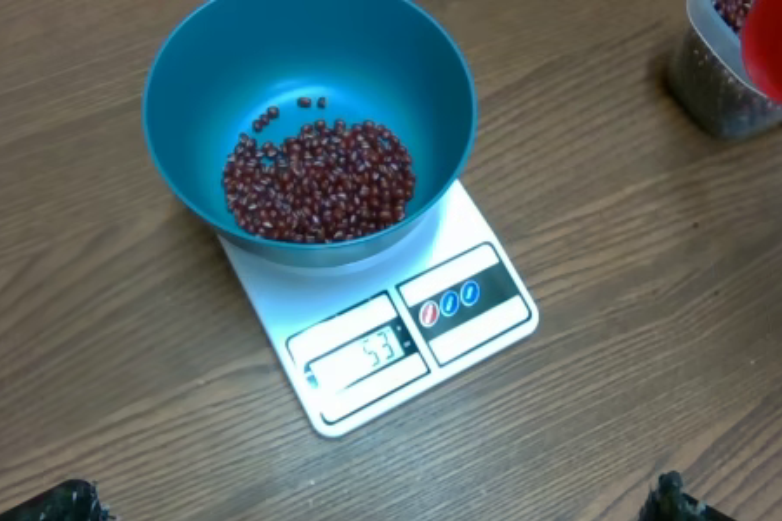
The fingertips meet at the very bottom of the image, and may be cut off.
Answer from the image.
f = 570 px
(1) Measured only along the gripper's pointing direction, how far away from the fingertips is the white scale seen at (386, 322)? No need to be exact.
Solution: The forward distance from the fingertips along the gripper's pointing direction to the white scale seen at (386, 322) is 9 inches.
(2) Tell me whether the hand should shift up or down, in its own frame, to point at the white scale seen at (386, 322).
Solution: In the gripper frame, the vertical direction toward the white scale seen at (386, 322) is down.
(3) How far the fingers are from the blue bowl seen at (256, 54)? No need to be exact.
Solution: Straight-line range from the fingertips to the blue bowl seen at (256, 54): 12 inches.
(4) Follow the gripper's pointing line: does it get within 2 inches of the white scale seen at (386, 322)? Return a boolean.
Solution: false
